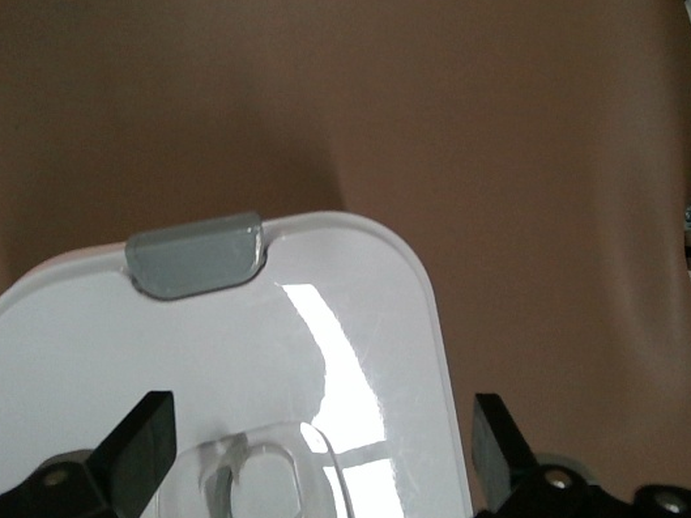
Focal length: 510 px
For the next grasp on the lid at 92,343, shift left or shift right? left
For the next grasp on the handle at 261,485, shift left or shift right? left
Please tell me if, in the camera image, the end effector must shift up or down to be aimed at the handle at 261,485. down
how far forward must the claw go to be level with the handle at 261,485 roughly 86 millimeters
With 40 millimeters more along my pointing direction, would I still be short of the lid at 92,343? (Y/N) Y
